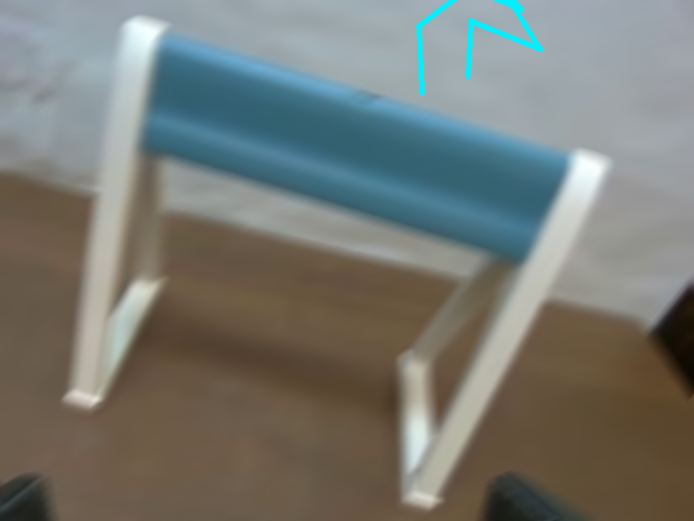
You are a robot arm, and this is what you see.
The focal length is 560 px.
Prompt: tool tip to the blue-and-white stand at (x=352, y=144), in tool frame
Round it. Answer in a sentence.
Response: Your fingertips get to the blue-and-white stand at (x=352, y=144) if you move the hand 0.05 metres right, 0.00 metres up and 0.28 metres forward.

